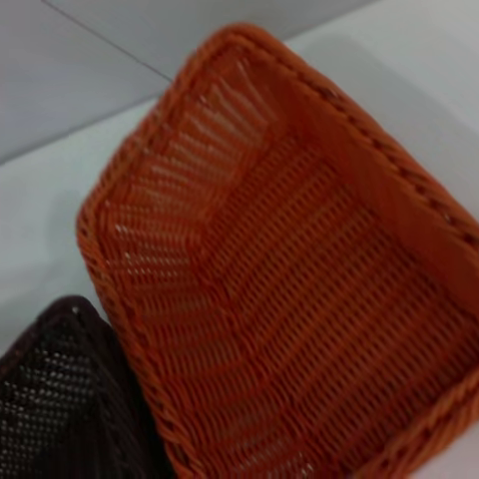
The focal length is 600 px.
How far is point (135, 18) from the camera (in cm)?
45.0
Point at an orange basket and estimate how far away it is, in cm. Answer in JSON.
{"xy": [310, 280], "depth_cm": 41.0}
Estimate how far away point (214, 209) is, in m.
0.471
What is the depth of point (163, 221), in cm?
46.5
